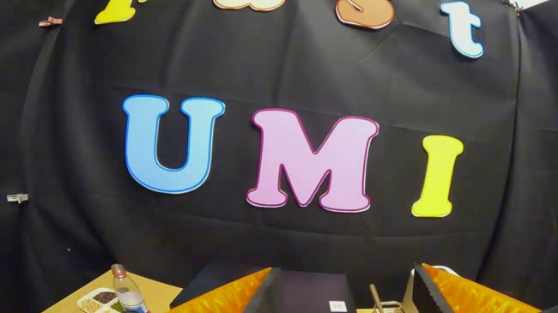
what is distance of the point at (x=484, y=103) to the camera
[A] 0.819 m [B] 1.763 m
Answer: [A]
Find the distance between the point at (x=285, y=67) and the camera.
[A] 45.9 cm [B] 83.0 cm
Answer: [B]
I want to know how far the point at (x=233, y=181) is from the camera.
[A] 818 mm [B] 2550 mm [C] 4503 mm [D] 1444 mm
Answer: [A]
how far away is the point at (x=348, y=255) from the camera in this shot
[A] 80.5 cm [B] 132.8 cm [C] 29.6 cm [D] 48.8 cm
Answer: [A]
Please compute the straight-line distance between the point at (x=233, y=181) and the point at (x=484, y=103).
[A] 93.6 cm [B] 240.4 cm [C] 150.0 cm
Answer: [A]
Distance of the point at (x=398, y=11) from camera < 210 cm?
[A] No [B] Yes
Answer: [B]
